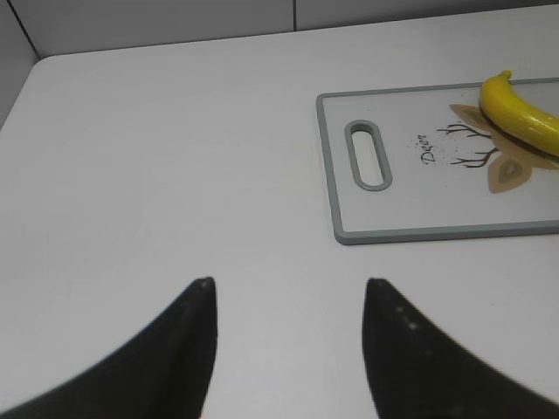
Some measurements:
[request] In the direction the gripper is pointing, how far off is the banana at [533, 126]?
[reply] About 33.9 cm
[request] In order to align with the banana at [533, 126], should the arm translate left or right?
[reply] Right
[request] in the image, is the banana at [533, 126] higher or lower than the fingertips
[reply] Higher
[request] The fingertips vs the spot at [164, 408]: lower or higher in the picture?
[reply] Higher
